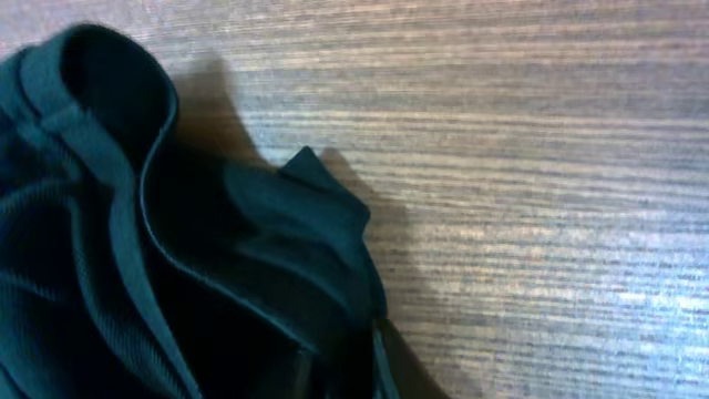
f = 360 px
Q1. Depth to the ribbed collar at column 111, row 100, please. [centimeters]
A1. Roughly 10.1 centimeters from the viewpoint.

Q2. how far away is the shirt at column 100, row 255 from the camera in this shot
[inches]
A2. Roughly 3.5 inches from the viewpoint.

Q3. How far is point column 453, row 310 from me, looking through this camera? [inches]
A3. Close to 3.9 inches.

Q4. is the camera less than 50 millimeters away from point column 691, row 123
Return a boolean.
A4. false

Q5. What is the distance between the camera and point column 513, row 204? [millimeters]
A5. Close to 98 millimeters.

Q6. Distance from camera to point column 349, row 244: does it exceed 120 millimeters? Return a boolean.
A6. false

